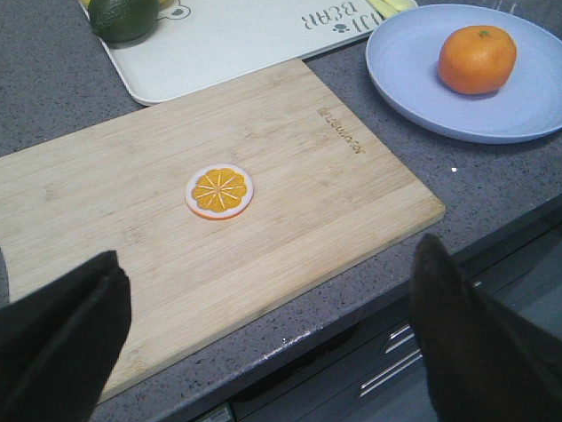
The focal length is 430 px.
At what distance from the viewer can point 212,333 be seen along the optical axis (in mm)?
300

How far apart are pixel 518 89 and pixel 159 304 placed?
1.372 feet

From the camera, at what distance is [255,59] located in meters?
0.494

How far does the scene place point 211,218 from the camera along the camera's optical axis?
349 mm

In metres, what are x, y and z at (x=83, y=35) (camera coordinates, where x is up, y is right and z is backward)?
(0.212, -0.239, -0.522)

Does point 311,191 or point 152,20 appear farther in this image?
point 152,20

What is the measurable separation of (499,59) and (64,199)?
413 millimetres

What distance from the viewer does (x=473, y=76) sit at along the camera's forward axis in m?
0.422

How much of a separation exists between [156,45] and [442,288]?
50.1 cm

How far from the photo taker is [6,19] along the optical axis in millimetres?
543

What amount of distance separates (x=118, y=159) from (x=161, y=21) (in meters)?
0.245

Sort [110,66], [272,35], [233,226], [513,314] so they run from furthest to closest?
[272,35]
[110,66]
[233,226]
[513,314]

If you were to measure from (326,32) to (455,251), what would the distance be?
0.318m

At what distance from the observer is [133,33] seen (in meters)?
0.491

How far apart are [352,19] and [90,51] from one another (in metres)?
0.319

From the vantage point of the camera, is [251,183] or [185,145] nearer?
[251,183]

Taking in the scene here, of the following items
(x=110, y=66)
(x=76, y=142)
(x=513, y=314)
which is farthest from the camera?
(x=110, y=66)

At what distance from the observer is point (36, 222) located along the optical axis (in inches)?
13.63

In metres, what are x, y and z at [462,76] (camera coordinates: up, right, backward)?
(0.133, 0.179, -0.428)

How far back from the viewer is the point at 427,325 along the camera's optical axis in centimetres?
9.8

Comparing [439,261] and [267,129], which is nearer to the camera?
[439,261]

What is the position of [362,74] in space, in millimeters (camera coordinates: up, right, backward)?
(154, 92, -485)

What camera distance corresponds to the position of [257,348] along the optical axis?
30.6 centimetres
